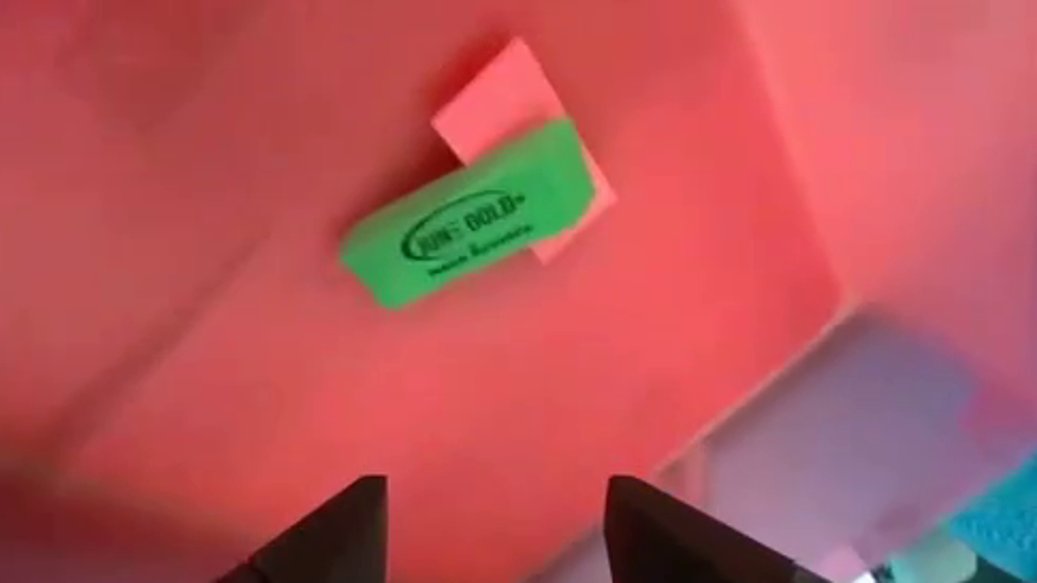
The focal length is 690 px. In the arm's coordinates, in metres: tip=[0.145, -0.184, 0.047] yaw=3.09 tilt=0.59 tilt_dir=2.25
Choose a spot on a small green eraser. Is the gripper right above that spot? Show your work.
Small green eraser: pixel (515, 199)
Spot straight below the gripper: (388, 314)
Error right in the image ≈ 0.024 m
Error up in the image ≈ 0.025 m
Image right, in the arm's axes = (cos(yaw), sin(yaw)) = (cos(3.09), sin(3.09)) = (-0.999, 0.052)
Image up, in the arm's axes = (-sin(yaw), cos(yaw)) = (-0.052, -0.999)
Move = error right · image right + error up · image up = 0.024 · (-0.999, 0.052) + 0.025 · (-0.052, -0.999) = (-0.025, -0.024) m
Goal = tip + move = (0.145, -0.184) + (-0.025, -0.024) = (0.120, -0.208) m
Length of the move = √((-0.025)² + (-0.024)²) = 0.035 m
Lined up (within 0.02 m)? 0.035 ≥ 0.02, so no
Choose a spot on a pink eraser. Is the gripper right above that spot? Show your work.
Pink eraser: pixel (506, 103)
Spot straight below the gripper: (388, 314)
Error right in the image ≈ 0.025 m
Error up in the image ≈ 0.040 m
Image right, in the arm's axes = (cos(yaw), sin(yaw)) = (cos(3.09), sin(3.09)) = (-0.999, 0.052)
Image up, in the arm's axes = (-sin(yaw), cos(yaw)) = (-0.052, -0.999)
Move = error right · image right + error up · image up = 0.025 · (-0.999, 0.052) + 0.040 · (-0.052, -0.999) = (-0.027, -0.039) m
Goal = tip + move = (0.145, -0.184) + (-0.027, -0.039) = (0.118, -0.223) m
Length of the move = √((-0.027)² + (-0.039)²) = 0.047 m
Lined up (within 0.02 m)? 0.047 ≥ 0.02, so no
